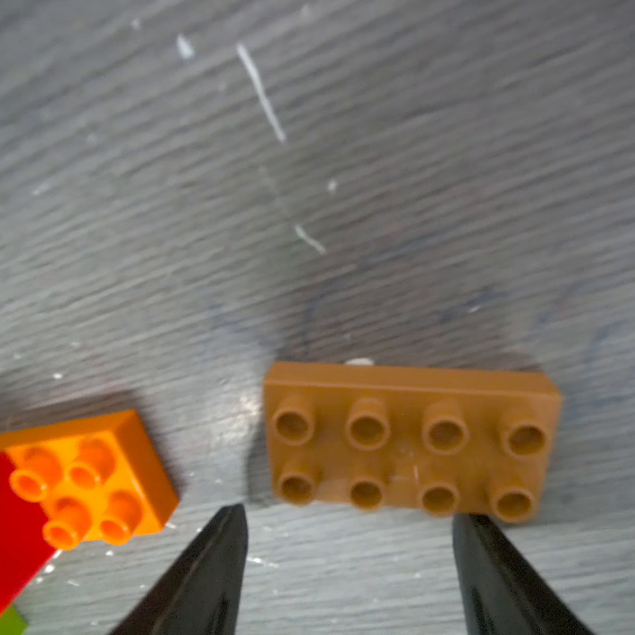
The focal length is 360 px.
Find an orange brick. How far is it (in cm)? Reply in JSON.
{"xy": [88, 464], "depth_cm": 8.7}
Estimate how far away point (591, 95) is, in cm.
6.0
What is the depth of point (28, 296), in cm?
8.5
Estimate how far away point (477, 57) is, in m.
0.060
